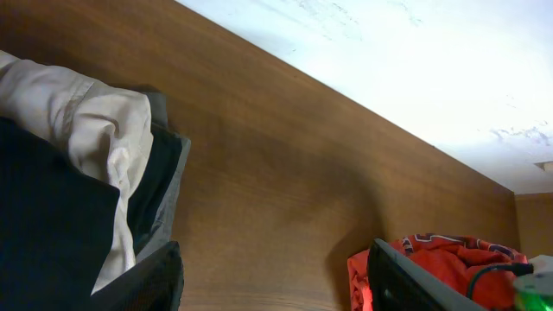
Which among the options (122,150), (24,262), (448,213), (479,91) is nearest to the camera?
(24,262)

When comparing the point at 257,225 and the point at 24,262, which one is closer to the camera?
the point at 24,262

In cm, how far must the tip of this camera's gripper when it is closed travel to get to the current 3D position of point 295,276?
36.5

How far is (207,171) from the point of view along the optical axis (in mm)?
391

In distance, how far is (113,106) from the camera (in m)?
0.23

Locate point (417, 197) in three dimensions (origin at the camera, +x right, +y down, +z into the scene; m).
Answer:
(0.312, 0.092, 0.623)

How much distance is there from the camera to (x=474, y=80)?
0.46 m

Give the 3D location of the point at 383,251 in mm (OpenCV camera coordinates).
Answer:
(32, 29, 84)

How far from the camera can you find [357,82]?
0.53 metres

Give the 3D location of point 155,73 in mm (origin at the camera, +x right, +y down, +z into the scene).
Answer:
(-167, -112, 382)

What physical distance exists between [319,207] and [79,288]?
1.181 feet

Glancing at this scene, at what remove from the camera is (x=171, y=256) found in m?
0.09

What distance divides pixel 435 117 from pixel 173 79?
1.690 ft

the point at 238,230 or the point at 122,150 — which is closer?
the point at 122,150

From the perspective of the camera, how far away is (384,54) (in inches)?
17.63

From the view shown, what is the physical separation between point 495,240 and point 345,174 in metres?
0.57

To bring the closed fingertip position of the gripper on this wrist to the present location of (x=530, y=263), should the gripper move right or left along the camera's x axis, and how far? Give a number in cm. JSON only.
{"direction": "right", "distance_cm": 27.5}

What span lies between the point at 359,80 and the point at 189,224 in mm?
383

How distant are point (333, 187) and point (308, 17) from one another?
0.922 ft

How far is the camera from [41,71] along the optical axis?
8.61 inches

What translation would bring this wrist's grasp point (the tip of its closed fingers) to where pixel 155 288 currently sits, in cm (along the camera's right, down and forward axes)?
(-3.2, 0.2, -2.0)

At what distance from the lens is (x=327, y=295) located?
1.473 feet

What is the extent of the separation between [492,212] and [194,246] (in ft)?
2.74

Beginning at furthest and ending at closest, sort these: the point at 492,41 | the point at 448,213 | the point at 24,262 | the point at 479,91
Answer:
1. the point at 448,213
2. the point at 479,91
3. the point at 492,41
4. the point at 24,262

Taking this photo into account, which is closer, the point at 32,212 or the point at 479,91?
the point at 32,212

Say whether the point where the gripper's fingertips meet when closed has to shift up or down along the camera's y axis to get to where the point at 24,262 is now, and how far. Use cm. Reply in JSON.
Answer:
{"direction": "down", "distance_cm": 2.6}

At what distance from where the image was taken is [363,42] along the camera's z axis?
43.3 centimetres
